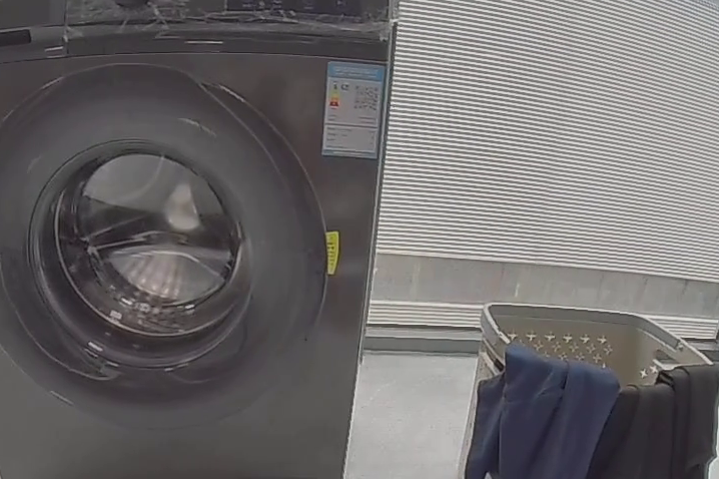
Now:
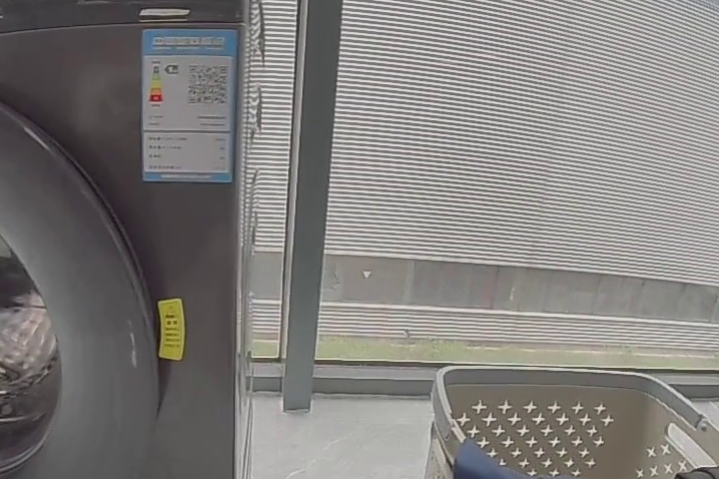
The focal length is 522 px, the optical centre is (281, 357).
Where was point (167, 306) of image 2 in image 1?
[330, 236]
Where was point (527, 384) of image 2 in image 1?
[549, 318]
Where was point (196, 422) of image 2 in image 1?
[336, 321]
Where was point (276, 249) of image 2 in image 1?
hidden
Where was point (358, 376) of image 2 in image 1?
[401, 335]
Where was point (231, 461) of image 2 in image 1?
[356, 351]
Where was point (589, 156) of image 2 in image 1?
[591, 152]
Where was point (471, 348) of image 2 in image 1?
hidden
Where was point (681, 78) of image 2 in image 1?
[669, 85]
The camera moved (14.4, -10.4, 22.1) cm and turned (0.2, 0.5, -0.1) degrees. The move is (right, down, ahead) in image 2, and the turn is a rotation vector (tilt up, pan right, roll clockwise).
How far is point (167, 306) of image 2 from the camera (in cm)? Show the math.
In image 1: (330, 236)
Lens distortion: small
With the camera's turn undone = (330, 236) rotated by (-0.2, -0.5, 0.1) degrees = (326, 238)
Shift in x = 326 - 167 = 159 px
Pixels from centre = 326 - 281 = 45 px
Depth = (focal length × move right - pixels from centre × move ahead) / shift = (522 × 14.4 - 45 × 22.1) / 159 = (7516.8 - 994.5) / 159 = 6522.3 / 159 = 41.0 cm
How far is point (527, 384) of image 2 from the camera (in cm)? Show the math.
In image 1: (549, 318)
Lens distortion: too large to triangulate
Estimated depth ≈ 68.0 cm
